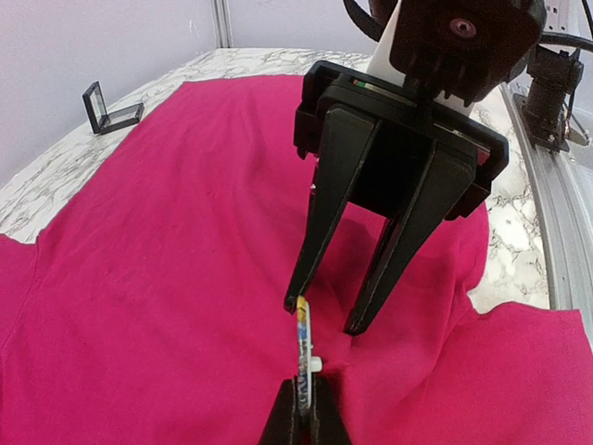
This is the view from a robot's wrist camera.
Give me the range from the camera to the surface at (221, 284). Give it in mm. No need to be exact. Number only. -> 210
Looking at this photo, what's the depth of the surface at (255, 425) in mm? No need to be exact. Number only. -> 142
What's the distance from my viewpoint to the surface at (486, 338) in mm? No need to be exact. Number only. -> 167
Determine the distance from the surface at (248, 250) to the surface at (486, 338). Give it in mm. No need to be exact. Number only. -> 177
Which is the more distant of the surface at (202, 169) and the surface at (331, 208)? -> surface at (202, 169)
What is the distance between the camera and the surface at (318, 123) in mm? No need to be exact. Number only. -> 142
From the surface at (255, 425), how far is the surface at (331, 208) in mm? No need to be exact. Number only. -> 120
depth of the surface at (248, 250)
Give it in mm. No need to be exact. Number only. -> 229
